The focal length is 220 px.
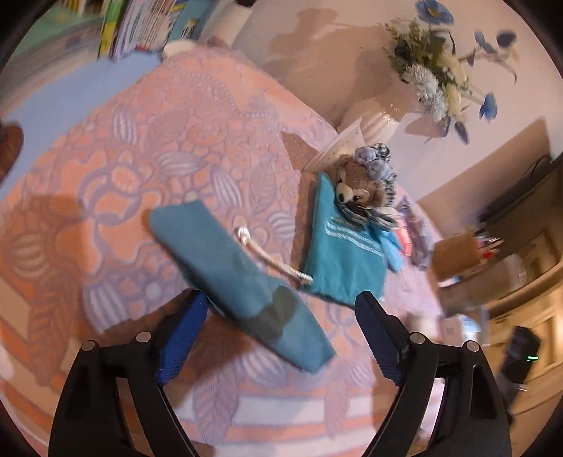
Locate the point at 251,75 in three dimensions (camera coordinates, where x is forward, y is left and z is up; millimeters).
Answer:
(251, 40, 230)

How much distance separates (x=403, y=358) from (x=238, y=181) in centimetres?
15.7

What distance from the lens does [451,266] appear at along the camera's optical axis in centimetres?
33.8

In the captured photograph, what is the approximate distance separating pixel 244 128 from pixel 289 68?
24.9 centimetres

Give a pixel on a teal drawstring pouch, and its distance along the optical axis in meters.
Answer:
[343,253], 0.177 meters

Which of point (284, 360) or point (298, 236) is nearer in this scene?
point (284, 360)

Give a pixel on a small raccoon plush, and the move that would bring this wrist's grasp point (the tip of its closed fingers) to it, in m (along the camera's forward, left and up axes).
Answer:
(359,186), offset (0.062, -0.076, 0.080)

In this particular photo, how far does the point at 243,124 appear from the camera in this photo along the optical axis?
0.199 meters

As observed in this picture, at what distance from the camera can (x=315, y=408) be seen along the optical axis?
0.116m

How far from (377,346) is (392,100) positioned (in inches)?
14.88

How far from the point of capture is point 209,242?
0.124m

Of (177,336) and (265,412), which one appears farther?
(265,412)

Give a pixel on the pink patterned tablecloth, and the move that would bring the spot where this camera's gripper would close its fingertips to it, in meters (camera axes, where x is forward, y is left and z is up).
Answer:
[141, 158], offset (-0.010, 0.094, 0.087)

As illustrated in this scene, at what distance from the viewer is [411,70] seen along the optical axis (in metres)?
0.212

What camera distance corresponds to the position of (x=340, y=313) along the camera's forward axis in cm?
17.0

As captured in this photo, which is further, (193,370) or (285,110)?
(285,110)

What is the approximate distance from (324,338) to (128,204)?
0.157m

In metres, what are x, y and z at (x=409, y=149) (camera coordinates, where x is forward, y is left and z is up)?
(0.408, -0.301, 0.196)

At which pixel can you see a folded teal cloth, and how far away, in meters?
(232,278), 0.121 meters

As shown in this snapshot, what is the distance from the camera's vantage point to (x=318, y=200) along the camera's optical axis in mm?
187

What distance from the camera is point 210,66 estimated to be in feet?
0.663
